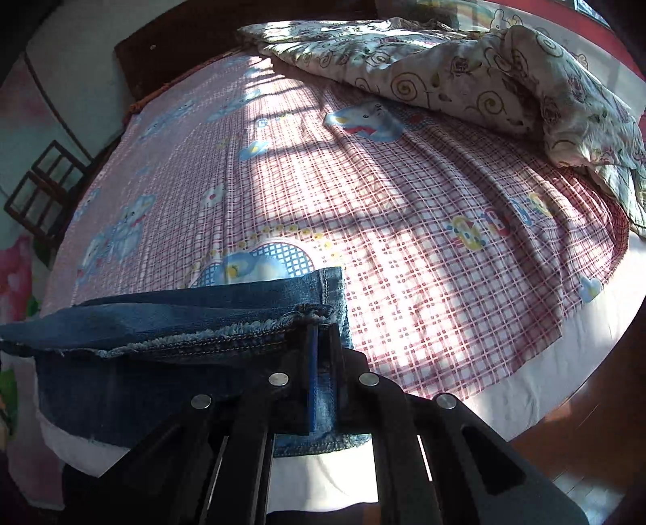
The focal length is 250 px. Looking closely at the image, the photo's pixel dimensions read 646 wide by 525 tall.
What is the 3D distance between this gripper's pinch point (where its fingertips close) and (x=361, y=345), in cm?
7.3

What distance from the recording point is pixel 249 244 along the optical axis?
0.897ft

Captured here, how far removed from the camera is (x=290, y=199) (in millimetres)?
292

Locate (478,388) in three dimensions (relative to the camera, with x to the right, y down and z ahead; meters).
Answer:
(0.122, 0.093, 0.152)

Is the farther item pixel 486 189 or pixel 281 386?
pixel 486 189

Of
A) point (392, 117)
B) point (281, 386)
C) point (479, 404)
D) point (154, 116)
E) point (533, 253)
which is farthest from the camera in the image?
point (154, 116)

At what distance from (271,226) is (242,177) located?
5.07 inches

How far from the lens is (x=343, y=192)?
10.91 inches

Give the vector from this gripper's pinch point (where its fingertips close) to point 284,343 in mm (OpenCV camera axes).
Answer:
(-22, 3, 3)

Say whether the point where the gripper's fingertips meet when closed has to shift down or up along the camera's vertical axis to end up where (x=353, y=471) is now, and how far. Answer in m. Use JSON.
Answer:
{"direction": "down", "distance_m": 0.132}

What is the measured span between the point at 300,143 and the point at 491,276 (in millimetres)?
321

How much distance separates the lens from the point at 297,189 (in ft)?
0.980

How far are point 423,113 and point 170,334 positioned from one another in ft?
1.412

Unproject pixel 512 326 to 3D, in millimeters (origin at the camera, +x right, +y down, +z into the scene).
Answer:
(162, 48, 165)

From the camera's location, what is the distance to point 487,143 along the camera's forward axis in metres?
0.257

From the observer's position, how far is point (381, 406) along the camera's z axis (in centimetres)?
6.4

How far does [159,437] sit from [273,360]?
9.1 centimetres

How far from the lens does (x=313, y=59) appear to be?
48.8 cm

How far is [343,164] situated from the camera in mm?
303

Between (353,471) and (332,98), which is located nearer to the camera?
(353,471)

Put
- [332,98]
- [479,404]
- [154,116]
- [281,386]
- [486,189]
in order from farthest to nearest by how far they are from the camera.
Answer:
[154,116]
[332,98]
[486,189]
[479,404]
[281,386]

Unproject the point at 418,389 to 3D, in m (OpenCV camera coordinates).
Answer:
(0.072, 0.090, 0.165)

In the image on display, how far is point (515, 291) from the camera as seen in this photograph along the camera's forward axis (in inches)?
6.93

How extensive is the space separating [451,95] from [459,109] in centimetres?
2.5

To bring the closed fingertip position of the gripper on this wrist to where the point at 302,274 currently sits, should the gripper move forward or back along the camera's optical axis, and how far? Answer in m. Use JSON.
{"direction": "forward", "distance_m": 0.109}

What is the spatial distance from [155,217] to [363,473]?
463mm

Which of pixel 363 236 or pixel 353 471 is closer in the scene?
pixel 353 471
